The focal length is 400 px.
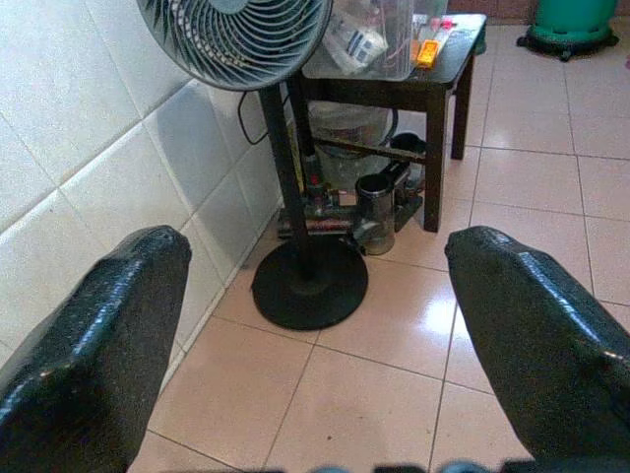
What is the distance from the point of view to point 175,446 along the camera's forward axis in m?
0.783

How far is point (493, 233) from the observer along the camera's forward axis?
0.296 ft

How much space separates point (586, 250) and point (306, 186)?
2.316 feet

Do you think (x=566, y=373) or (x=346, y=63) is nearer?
(x=566, y=373)

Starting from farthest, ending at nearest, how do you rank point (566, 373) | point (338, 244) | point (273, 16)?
point (338, 244)
point (273, 16)
point (566, 373)

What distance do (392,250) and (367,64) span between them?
1.505 feet

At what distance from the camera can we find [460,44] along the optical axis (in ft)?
2.898

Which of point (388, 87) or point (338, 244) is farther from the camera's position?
point (338, 244)

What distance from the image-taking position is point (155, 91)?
2.298 feet

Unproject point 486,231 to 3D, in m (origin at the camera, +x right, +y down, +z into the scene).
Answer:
(0.040, 0.000, 0.093)

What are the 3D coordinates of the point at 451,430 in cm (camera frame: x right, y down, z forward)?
(25.2, 36.8, 73.8)

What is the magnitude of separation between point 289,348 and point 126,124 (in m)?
0.553

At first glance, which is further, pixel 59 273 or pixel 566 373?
pixel 59 273

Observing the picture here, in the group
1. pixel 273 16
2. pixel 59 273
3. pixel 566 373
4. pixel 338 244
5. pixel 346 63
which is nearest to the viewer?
pixel 566 373

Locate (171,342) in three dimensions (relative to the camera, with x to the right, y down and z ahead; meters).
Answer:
(-0.033, 0.026, 0.093)

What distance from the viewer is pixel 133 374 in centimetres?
6.9

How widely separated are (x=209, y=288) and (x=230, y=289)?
7.9cm

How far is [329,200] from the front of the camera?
1116 millimetres

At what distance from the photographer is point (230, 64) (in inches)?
20.92

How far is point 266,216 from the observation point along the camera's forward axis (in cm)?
113.3

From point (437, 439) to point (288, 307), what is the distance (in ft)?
1.330

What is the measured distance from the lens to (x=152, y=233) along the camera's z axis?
8.3 cm

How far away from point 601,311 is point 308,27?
50.9 centimetres
